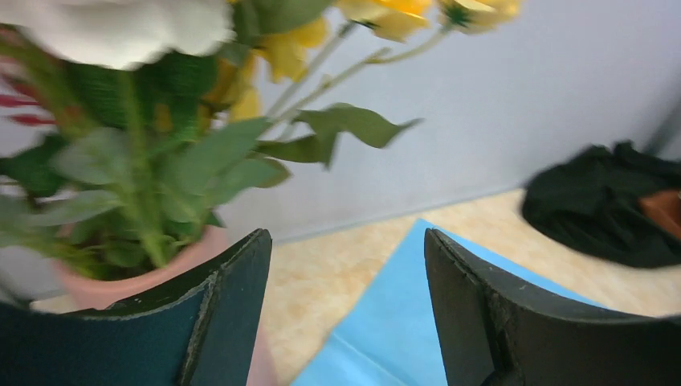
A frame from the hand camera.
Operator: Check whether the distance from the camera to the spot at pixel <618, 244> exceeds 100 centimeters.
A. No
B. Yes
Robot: A
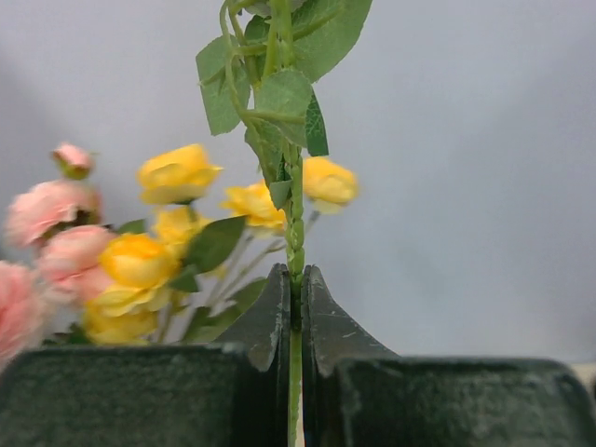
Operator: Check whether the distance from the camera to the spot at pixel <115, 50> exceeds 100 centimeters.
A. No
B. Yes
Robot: A
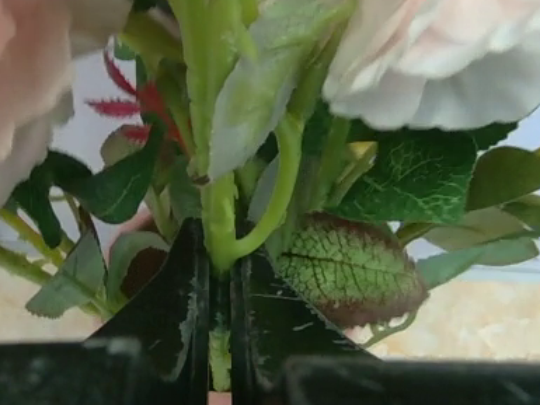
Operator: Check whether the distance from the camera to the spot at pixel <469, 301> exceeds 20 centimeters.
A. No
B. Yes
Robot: B
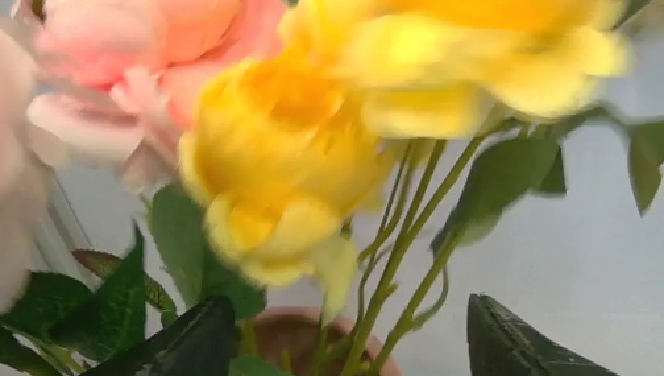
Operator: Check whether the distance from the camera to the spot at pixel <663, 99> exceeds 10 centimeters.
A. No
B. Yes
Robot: B
